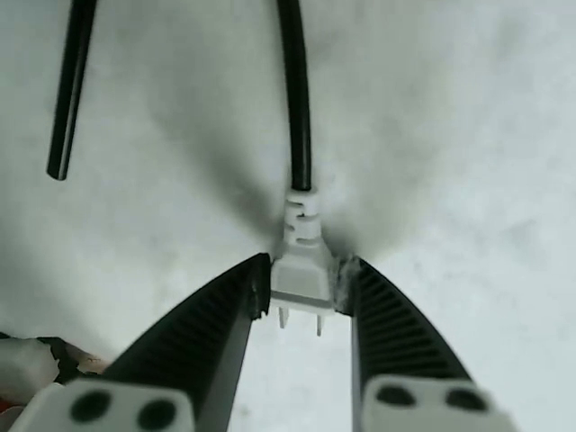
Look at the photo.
Need depth of the spot at (x=563, y=79) from the camera. I need it in inches.
=> 3.5
Need depth of the spot at (x=547, y=284) from the camera. I need it in inches.
=> 4.8
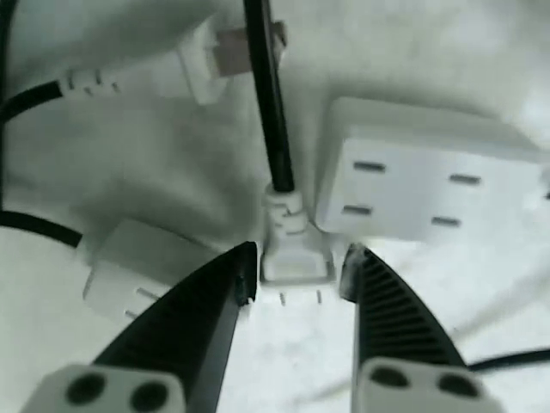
Need depth of the white outlet block seen at (x=421, y=184) from the camera. I need it in inches.
=> 4.0
Need depth of the white two-prong plug seen at (x=284, y=216) from the camera. I need it in inches.
=> 4.5
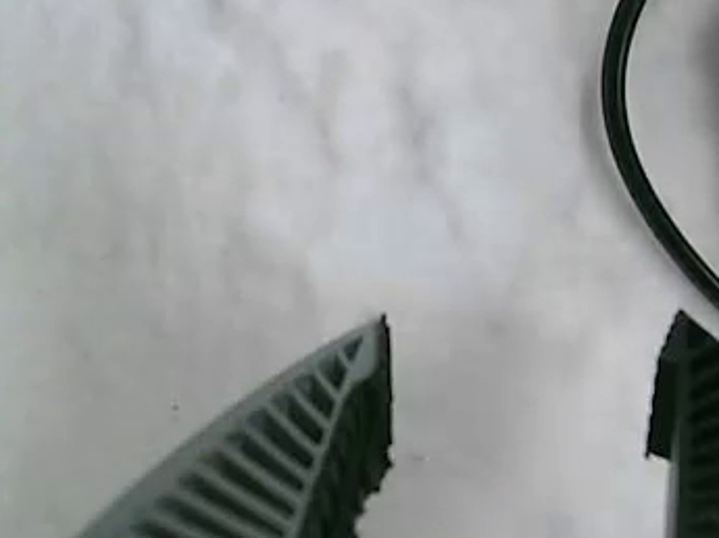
Need depth of the spot at (x=359, y=134) from the camera. I need it in inches.
=> 6.3
Need depth of the spot at (x=292, y=270) from the camera. I need it in inches.
=> 6.4
